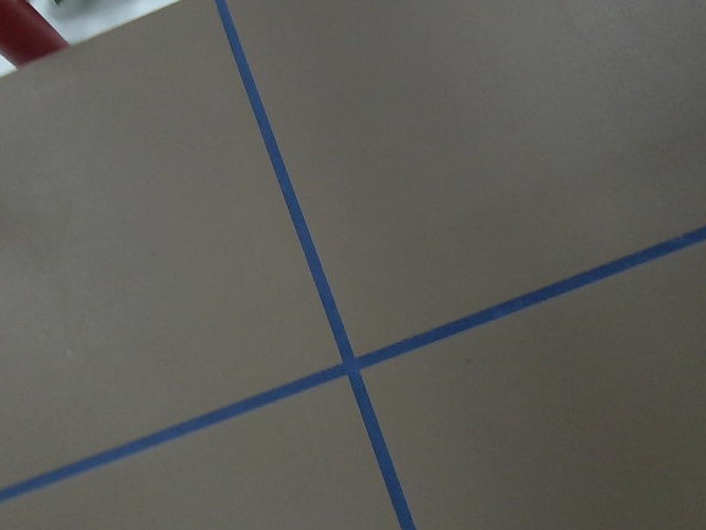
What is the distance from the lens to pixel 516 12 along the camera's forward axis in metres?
0.484

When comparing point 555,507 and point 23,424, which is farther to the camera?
point 23,424

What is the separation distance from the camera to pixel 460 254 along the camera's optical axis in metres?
0.434

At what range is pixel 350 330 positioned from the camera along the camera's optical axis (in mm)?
430

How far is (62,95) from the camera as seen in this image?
51.1 centimetres

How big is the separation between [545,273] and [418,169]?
0.127 m

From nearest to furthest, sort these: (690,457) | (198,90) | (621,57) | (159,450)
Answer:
(690,457)
(159,450)
(621,57)
(198,90)

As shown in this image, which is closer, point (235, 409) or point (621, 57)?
point (235, 409)

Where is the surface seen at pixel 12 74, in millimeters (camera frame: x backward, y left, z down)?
(-523, 316, -177)

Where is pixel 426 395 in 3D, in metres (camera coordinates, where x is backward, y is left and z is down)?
(-0.413, -0.053, 0.095)

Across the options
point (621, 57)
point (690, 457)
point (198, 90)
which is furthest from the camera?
point (198, 90)

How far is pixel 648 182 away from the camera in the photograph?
1.426 ft

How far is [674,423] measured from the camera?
1.287 feet

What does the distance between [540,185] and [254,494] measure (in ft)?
1.039

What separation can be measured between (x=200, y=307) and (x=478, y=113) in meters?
0.272

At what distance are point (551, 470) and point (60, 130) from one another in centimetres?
48.9

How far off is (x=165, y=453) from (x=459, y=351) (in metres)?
0.233

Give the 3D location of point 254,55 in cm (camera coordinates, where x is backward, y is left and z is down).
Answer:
(-50.0, 8.7, -18.5)

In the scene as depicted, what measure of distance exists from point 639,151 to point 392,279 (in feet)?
0.705

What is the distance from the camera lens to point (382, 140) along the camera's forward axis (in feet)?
1.531

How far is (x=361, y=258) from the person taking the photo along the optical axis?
0.442m

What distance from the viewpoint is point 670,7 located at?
0.469 metres

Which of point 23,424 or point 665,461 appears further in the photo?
point 23,424
